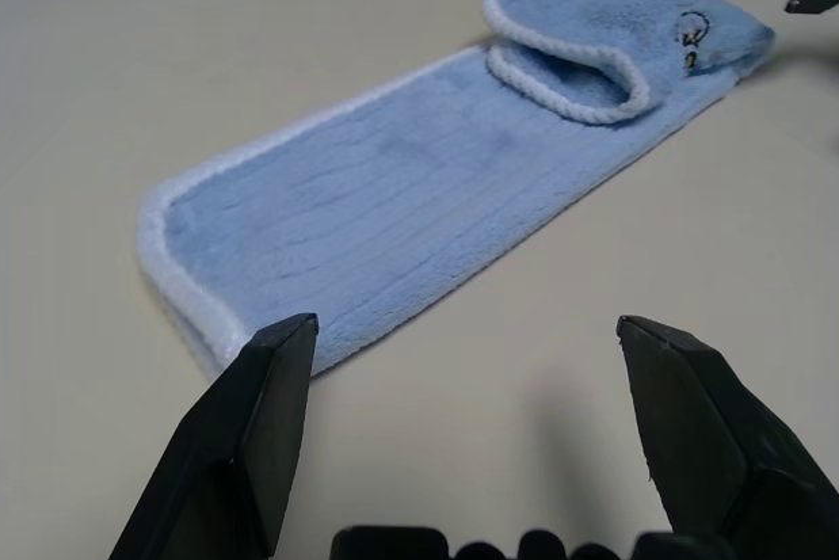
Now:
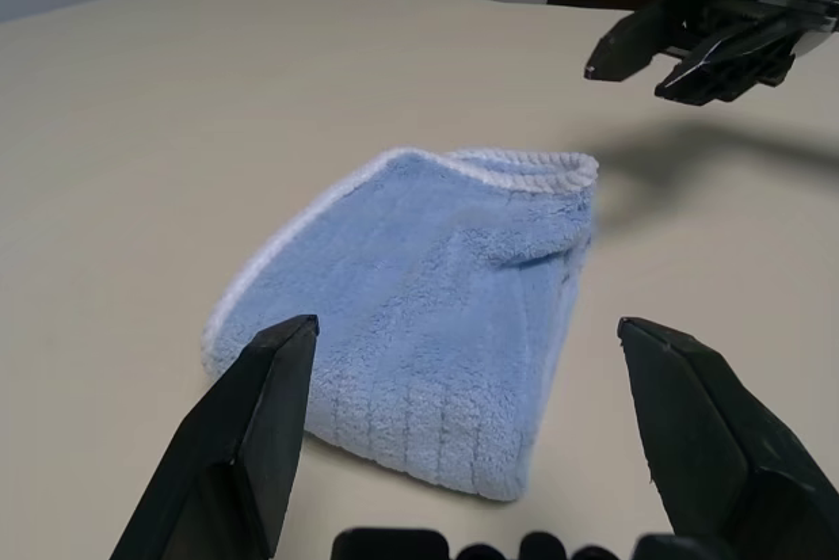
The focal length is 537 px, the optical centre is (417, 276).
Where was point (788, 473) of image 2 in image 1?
on the gripper
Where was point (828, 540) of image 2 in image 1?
on the gripper
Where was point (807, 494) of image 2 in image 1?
on the gripper
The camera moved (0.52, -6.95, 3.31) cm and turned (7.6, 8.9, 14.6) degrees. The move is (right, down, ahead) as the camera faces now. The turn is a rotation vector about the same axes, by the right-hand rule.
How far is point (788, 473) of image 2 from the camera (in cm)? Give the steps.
In image 1: it moves with the camera, so can't triangulate
Estimated depth ~ 7.1 cm
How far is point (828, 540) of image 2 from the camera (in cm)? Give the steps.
In image 1: it moves with the camera, so can't triangulate
Estimated depth ~ 6.4 cm
